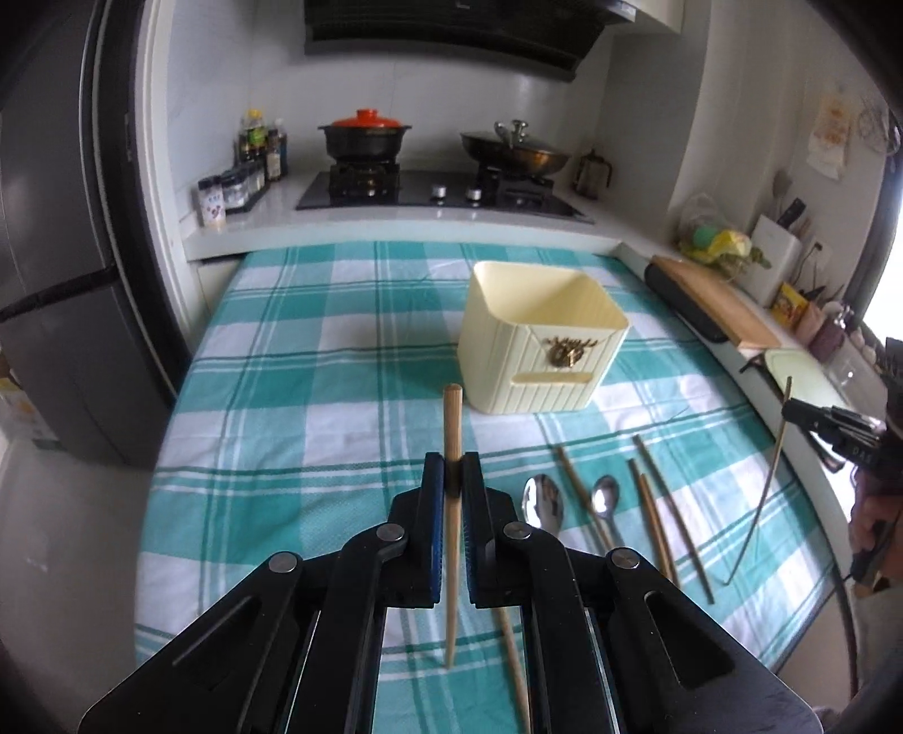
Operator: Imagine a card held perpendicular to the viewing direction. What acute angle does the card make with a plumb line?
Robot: about 43 deg
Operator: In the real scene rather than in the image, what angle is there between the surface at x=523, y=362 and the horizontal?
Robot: about 88 deg
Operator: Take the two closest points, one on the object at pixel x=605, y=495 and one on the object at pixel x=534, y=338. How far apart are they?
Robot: about 10 cm
